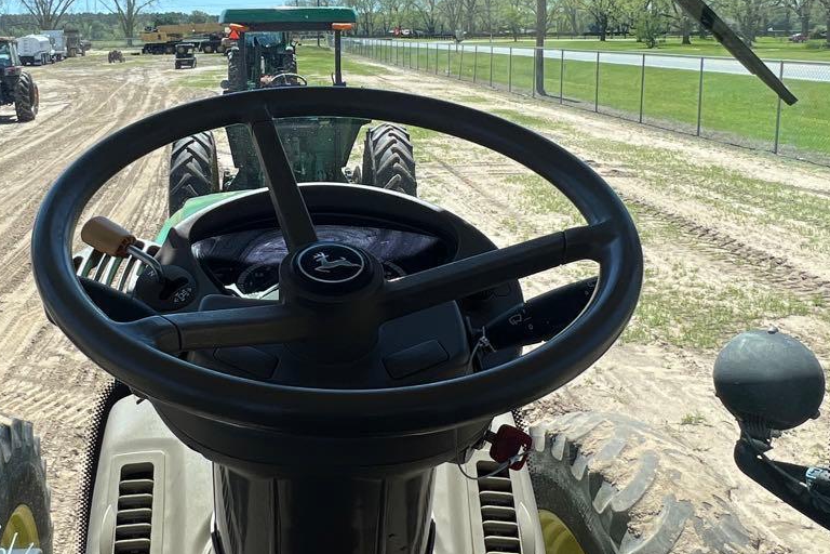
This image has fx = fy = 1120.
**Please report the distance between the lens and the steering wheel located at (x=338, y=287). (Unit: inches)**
Maybe 31.0 in.

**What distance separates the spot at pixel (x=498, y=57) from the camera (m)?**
The spot at pixel (x=498, y=57) sits about 1.171 m away.

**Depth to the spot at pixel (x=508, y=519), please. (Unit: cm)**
Depth: 111.3 cm.

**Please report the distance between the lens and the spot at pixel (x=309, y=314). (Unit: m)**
Roughly 0.787 m.

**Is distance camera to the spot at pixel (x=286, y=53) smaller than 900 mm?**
Nope.

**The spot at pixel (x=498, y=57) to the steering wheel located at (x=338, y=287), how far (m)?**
About 0.468 m.

